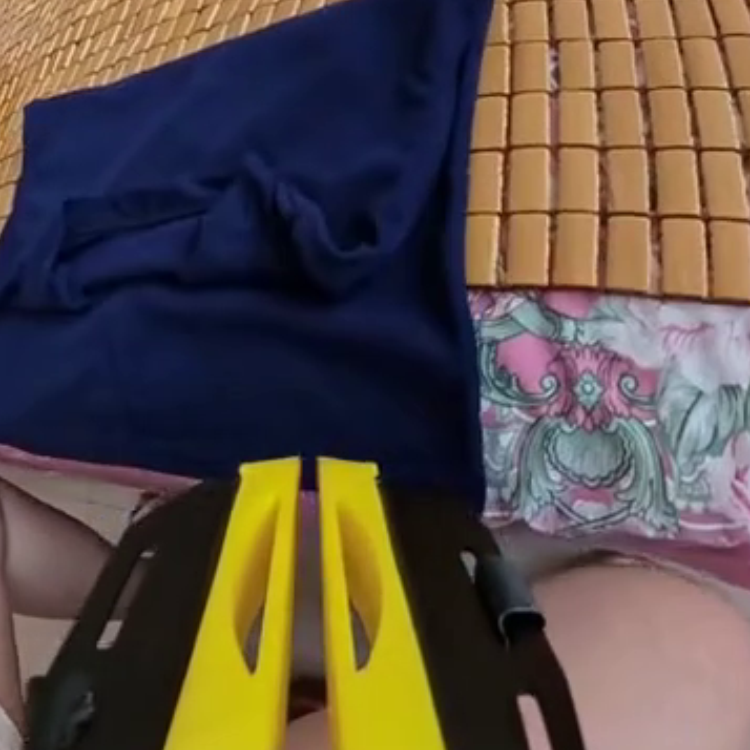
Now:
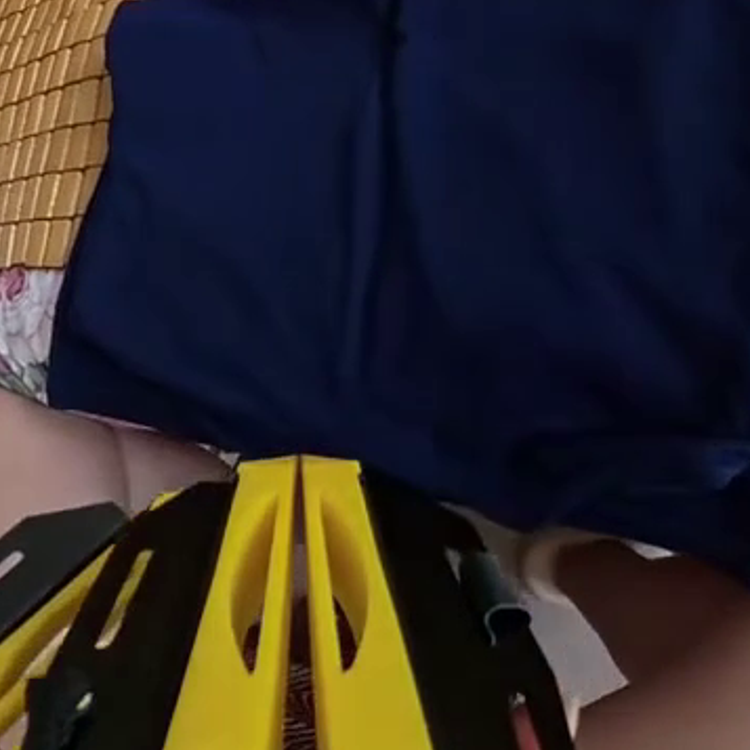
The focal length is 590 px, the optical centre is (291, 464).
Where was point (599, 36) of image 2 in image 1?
[307, 88]
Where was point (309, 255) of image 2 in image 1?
[109, 289]
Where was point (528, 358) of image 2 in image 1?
[233, 333]
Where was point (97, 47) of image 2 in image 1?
[18, 159]
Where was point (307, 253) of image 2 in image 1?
[108, 288]
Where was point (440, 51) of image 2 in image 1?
[204, 127]
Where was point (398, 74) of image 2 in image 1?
[177, 150]
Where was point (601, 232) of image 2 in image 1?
[288, 226]
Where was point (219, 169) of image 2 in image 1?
[65, 237]
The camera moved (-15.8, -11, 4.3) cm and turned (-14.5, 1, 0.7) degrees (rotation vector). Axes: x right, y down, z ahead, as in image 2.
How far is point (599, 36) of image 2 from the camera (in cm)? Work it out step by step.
In image 1: (307, 88)
Lens distortion: too large to triangulate
Estimated depth ≈ 23.5 cm
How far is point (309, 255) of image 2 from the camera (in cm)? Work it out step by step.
In image 1: (109, 289)
Lens distortion: too large to triangulate
Estimated depth ≈ 33.3 cm
